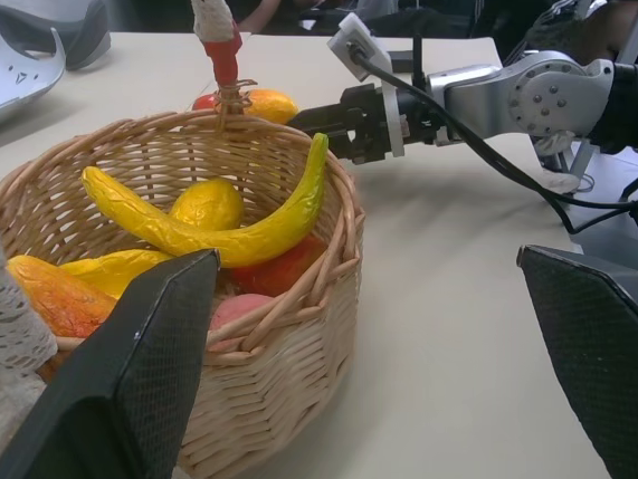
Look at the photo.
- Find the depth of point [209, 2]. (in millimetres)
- around 226 millimetres
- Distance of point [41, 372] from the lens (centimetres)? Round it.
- around 14 centimetres
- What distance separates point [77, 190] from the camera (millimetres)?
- around 258 millimetres
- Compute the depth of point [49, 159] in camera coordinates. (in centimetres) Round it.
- around 24 centimetres
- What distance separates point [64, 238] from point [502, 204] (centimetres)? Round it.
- around 33 centimetres
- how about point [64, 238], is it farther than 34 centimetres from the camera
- no
